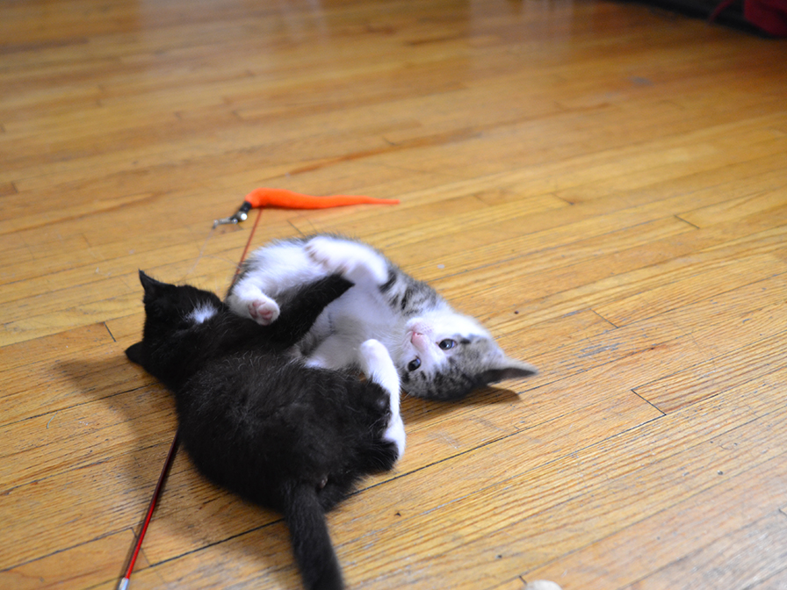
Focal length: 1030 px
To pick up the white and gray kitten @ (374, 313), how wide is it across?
88 mm.
